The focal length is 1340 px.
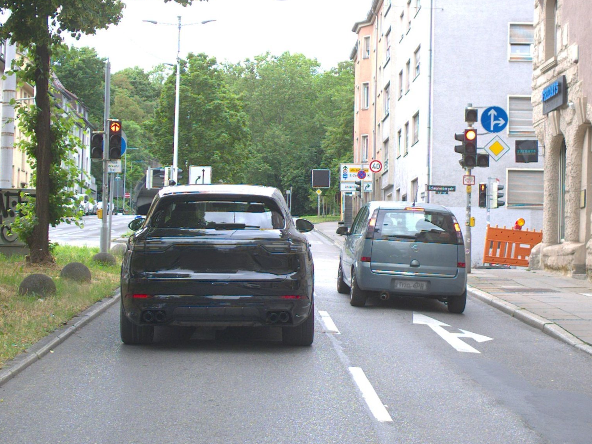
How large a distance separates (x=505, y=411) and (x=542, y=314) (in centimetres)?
885

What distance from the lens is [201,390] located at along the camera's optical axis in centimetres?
1061

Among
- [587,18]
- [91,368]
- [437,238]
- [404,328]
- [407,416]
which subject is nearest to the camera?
[407,416]

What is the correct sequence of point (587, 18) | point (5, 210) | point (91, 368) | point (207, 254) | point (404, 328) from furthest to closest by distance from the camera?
point (587, 18)
point (5, 210)
point (404, 328)
point (207, 254)
point (91, 368)

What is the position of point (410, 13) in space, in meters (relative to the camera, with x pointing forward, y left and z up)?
(63.68, -5.45, 9.87)

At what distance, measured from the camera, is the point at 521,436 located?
9.17 m

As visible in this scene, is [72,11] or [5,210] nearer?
[72,11]

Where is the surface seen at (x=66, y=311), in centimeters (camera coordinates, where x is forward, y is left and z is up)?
(1573, 271, -105)

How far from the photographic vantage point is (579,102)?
27.8 meters

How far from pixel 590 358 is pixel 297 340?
3.56 meters

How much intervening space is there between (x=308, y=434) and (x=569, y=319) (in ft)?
33.5

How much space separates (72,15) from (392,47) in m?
53.0

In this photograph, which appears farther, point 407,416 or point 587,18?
point 587,18

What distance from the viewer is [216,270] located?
12927 millimetres

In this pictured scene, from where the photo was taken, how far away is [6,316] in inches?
533

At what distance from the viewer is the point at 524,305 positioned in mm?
20563

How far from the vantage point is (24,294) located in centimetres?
1706

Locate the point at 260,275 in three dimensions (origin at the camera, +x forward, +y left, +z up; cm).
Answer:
(1296, 34, -52)

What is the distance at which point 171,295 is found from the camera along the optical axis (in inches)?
508

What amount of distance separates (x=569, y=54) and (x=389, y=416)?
71.2ft

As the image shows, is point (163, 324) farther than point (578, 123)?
No

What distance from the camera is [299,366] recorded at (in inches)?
482

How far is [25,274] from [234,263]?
28.4ft
